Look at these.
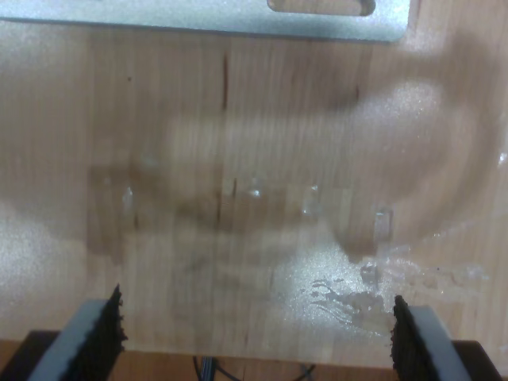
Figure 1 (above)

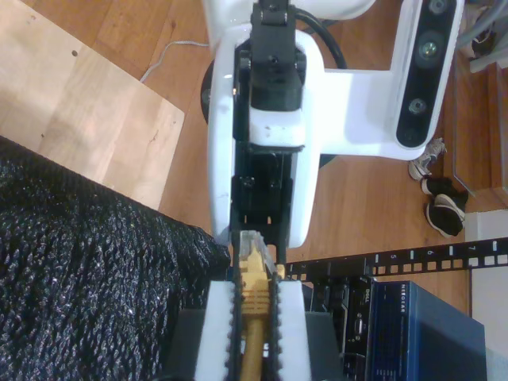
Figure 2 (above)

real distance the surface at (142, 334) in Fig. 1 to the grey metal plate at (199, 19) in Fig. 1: 0.11 metres.
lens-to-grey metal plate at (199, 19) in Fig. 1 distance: 0.15 metres.
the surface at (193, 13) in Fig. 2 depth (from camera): 1.86 metres.
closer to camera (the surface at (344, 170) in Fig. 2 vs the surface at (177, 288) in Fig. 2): The surface at (177, 288) in Fig. 2.
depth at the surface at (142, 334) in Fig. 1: 0.18 metres.
